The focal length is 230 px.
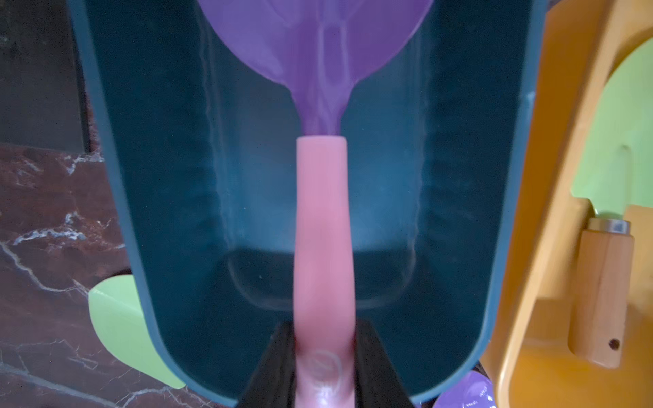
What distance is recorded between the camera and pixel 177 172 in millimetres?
123

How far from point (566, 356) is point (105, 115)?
0.32m

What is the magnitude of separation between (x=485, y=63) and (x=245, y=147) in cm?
13.4

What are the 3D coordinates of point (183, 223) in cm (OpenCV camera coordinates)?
(-7.8, 1.1, 12.6)

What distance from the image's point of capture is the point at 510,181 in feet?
0.30

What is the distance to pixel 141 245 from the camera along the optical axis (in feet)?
0.33

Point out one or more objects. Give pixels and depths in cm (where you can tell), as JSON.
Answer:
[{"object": "purple shovel", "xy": [323, 230]}, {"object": "blue box", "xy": [170, 159], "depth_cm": 11.8}]

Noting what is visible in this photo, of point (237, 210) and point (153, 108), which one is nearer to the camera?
point (153, 108)

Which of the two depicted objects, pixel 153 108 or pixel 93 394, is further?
pixel 93 394

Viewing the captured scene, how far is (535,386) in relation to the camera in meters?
0.16

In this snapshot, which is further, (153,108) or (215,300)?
(215,300)

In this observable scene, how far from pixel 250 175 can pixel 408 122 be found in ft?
0.35

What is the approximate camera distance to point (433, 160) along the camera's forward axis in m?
0.14

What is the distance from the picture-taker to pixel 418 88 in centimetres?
14.0

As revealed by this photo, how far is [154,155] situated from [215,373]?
108 millimetres

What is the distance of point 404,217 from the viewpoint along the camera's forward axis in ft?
0.52

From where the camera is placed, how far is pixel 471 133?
0.358 feet

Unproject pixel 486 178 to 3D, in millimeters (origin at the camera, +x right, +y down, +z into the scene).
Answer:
(71, -10, 100)
